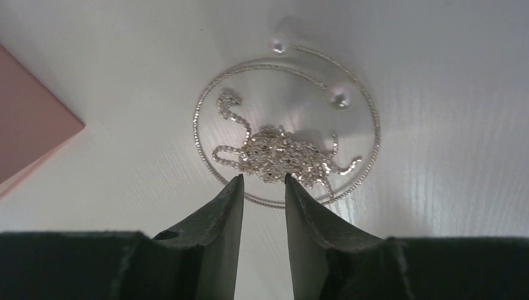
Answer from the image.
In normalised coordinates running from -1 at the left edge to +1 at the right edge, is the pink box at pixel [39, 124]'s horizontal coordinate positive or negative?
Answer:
Negative
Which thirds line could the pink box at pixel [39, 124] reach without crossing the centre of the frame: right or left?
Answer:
Left
